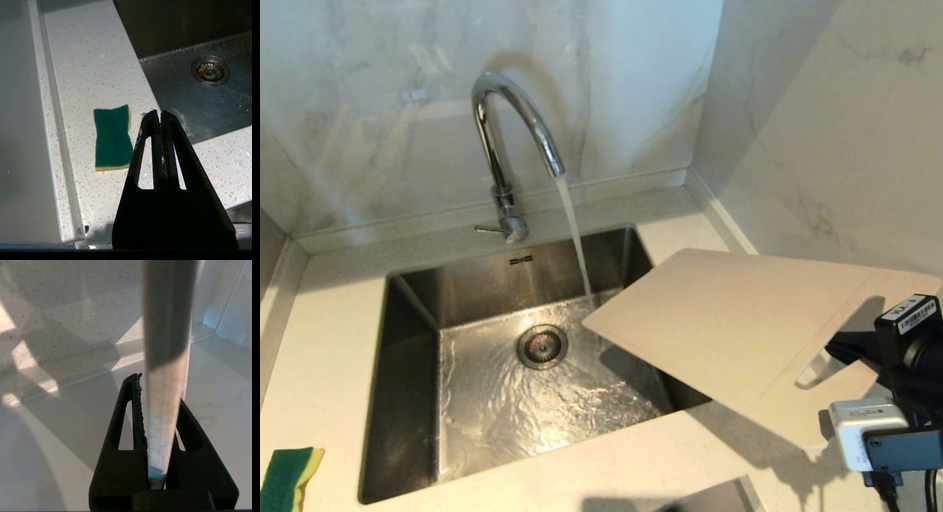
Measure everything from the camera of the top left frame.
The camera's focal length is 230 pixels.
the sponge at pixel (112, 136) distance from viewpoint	13.4 in
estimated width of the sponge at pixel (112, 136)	2.0 in
